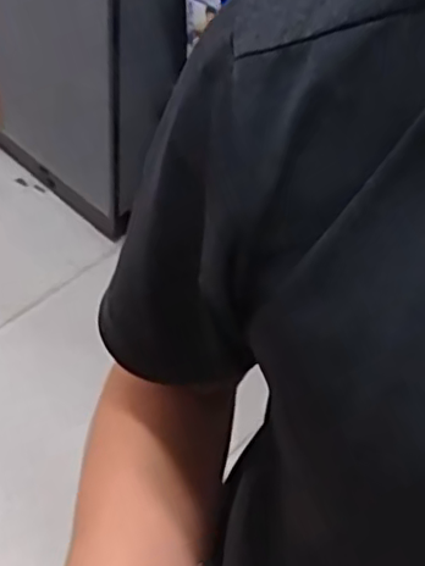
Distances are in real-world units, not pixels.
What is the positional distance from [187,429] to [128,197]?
1546 mm

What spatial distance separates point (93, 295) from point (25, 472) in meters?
0.52

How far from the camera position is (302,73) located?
229 millimetres

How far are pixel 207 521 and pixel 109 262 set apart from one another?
68.70 inches

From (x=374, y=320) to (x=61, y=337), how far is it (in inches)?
67.25

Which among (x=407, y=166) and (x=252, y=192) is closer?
(x=407, y=166)

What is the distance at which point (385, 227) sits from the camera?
0.23m

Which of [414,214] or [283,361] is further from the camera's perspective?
[283,361]

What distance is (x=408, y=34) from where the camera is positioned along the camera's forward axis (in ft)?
0.71

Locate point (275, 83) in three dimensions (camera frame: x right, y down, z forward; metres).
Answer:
(0.021, -0.067, 0.234)

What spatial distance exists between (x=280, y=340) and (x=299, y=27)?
123 mm

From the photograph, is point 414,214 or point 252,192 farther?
point 252,192

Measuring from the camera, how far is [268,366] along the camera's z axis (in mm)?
307

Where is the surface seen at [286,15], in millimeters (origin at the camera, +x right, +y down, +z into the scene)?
(25, -91, 233)

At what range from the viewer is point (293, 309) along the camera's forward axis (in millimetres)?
274

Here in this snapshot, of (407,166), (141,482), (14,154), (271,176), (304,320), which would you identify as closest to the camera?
(407,166)

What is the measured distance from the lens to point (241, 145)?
246 millimetres

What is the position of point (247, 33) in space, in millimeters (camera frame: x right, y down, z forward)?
(12, -86, 237)

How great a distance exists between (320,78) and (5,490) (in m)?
1.57

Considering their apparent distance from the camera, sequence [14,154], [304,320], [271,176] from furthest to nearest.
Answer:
[14,154] → [304,320] → [271,176]

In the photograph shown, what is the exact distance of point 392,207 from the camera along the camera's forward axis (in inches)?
9.05

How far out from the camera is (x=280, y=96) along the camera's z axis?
0.23 meters

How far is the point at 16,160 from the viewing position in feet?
8.04
